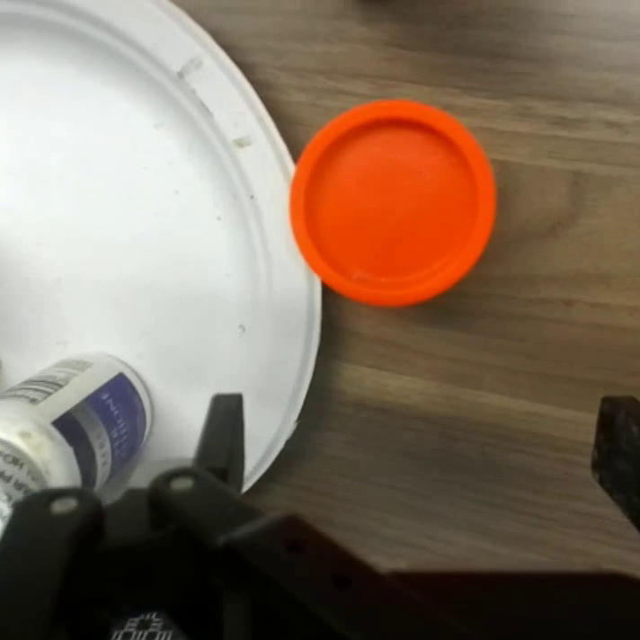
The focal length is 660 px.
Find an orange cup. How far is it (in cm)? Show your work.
Position in the image: (393, 202)
Edge pixels: (289, 203), (497, 203)
Size in the image = 497 - 289 = 208 px
Physical size ≈ 5.1 cm
Distance = focal length · physical size / size in the image = 660 · 5.1 / 208 = 16.2 cm
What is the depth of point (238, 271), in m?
0.230
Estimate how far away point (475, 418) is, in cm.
23.3
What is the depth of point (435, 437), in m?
0.238
